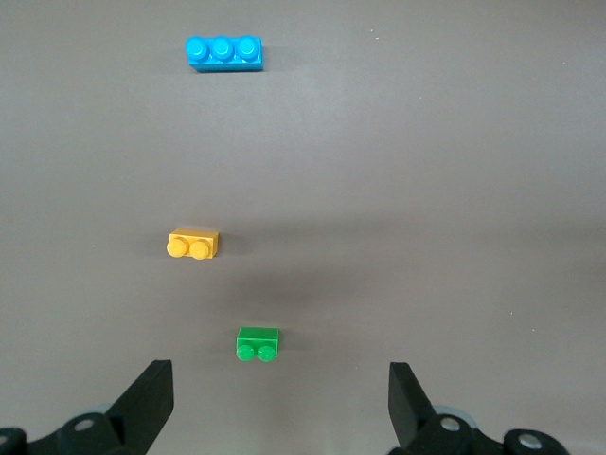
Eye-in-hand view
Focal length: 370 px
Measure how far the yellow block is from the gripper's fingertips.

39.1 cm

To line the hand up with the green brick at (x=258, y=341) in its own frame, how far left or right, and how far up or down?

6.4 cm left / 14.0 cm down

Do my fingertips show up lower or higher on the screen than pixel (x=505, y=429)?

higher

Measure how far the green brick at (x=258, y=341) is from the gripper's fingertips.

41.5 cm

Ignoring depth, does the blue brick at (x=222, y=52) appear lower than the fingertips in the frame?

no

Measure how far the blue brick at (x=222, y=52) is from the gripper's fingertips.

42.2 cm

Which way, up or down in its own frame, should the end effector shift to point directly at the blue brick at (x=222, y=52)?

up

